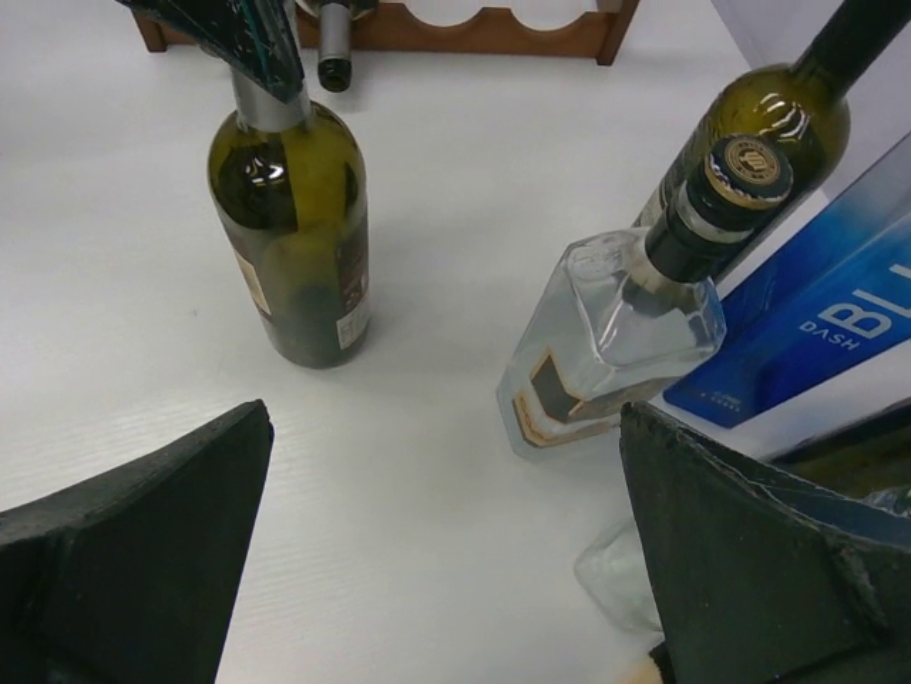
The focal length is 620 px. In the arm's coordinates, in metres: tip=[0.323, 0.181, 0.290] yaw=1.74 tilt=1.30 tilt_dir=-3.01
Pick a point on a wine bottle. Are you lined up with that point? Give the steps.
Wine bottle: at (286, 163)
Where the gripper would land if it went straight down: (391, 539)
Gap right in the picture ≈ -0.059 m
Gap up in the picture ≈ 0.131 m
Picture right, in the arm's axes = (cos(yaw), sin(yaw)) = (cos(1.74), sin(1.74)) = (-0.168, 0.986)
Picture up, in the arm's axes = (-sin(yaw), cos(yaw)) = (-0.986, -0.168)
Move = gap right * picture right + gap up * picture up = -0.059 * (-0.168, 0.986) + 0.131 * (-0.986, -0.168) = (-0.119, -0.080) m
New position = tip + move = (0.323, 0.181) + (-0.119, -0.080) = (0.204, 0.101) m
Length of the move = sqrt((-0.119)^2 + (-0.080)^2) = 0.143 m
Lined up (within 0.02 m)? 0.143 >= 0.02, so no
